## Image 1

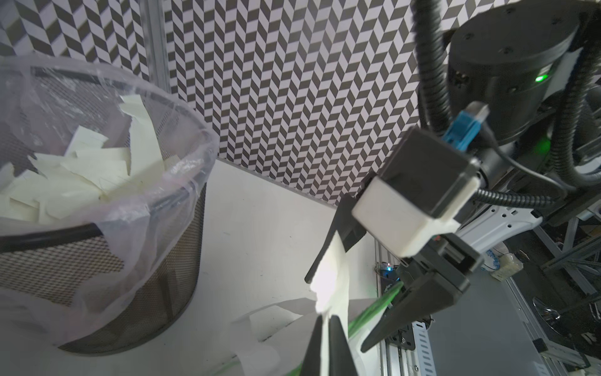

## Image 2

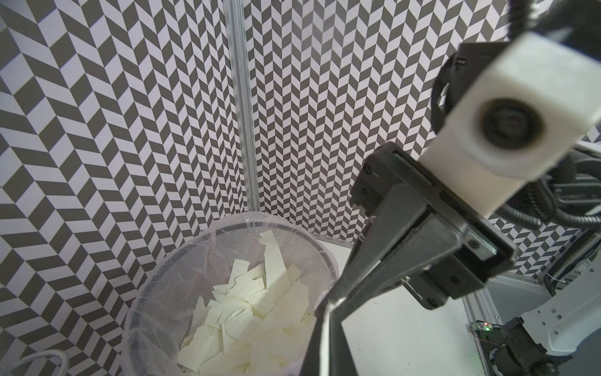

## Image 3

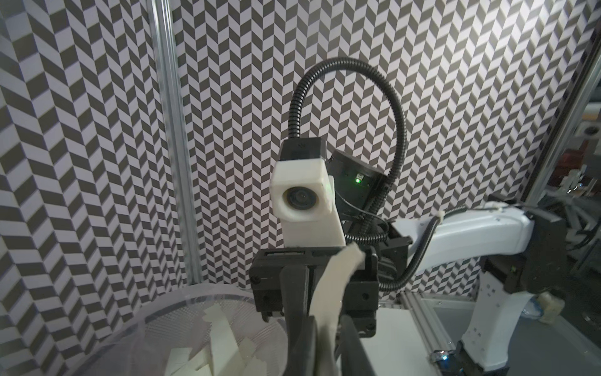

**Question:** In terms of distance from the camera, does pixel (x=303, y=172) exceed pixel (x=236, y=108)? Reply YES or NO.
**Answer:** NO

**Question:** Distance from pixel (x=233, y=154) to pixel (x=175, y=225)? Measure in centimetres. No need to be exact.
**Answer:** Approx. 24 cm

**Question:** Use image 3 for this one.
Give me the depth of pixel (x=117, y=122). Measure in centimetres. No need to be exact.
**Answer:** Approx. 37 cm

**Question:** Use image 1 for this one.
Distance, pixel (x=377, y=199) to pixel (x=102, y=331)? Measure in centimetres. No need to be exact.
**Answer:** Approx. 34 cm

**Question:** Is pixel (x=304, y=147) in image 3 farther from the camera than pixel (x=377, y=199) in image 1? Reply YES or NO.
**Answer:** YES

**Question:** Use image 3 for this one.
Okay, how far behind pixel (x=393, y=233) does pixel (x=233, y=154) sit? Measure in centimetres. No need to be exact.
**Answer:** Approx. 32 cm

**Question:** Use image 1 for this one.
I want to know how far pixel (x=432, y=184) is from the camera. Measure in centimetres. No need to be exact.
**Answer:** Approx. 8 cm

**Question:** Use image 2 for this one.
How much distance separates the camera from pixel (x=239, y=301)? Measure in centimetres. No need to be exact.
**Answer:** Approx. 33 cm

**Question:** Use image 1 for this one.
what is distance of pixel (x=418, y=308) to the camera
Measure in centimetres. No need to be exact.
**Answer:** Approx. 14 cm

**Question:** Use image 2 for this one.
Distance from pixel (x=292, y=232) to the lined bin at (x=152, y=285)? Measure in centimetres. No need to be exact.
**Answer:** Approx. 19 cm

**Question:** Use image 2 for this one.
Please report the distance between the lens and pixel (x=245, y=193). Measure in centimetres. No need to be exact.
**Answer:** Approx. 72 cm

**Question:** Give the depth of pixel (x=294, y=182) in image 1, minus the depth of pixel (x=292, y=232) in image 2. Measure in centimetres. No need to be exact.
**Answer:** 39 cm

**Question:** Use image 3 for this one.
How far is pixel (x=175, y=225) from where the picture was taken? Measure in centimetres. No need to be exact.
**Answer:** Approx. 57 cm

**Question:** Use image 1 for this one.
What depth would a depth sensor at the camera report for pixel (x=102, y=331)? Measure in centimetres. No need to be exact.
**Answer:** Approx. 24 cm

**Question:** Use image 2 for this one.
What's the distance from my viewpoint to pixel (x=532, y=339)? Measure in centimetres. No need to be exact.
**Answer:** Approx. 38 cm

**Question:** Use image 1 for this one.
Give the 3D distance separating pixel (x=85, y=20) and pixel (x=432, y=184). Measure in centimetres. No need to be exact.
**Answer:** Approx. 62 cm

